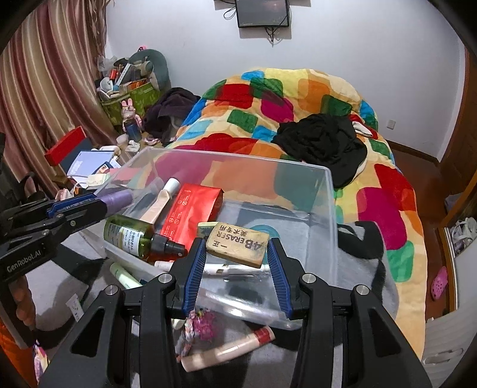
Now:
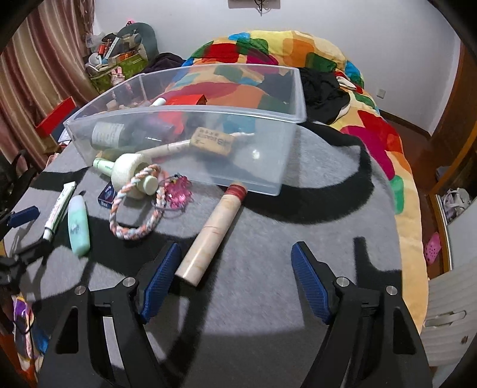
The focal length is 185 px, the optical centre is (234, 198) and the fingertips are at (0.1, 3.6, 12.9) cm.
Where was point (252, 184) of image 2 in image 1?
[278, 320]
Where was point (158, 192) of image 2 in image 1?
[186, 325]
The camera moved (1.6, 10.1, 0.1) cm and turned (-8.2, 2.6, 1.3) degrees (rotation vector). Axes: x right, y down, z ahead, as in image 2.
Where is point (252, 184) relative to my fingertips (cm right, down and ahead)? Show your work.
Match in image 1: (278, 320)
Lens distortion: too large to triangulate
Estimated depth ≈ 14.5 cm
Right of the camera = (x - centre x) × depth / focal length = (252 - 234) × 14.5 / 185 = 1.4 cm
Down from the camera = (y - centre y) × depth / focal length = (184 - 198) × 14.5 / 185 = -1.1 cm
From the fingertips = (right, down, depth) - fingertips = (1.4, -1.1, 14.5) - (0.1, 3.6, 12.9) = (1.3, -4.7, 1.6) cm
Between the fingers? no
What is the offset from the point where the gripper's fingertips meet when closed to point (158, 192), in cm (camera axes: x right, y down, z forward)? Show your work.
Match in image 1: (186, 325)
Lens distortion: too large to triangulate
Estimated depth ≈ 14.6 cm
Right of the camera ≈ -6.4 cm
Down from the camera ≈ -0.5 cm
From the fingertips = (right, down, depth) - fingertips = (-6.4, -0.5, 14.6) - (0.1, 3.6, 12.9) = (-6.5, -4.1, 1.7) cm
Between the fingers? no
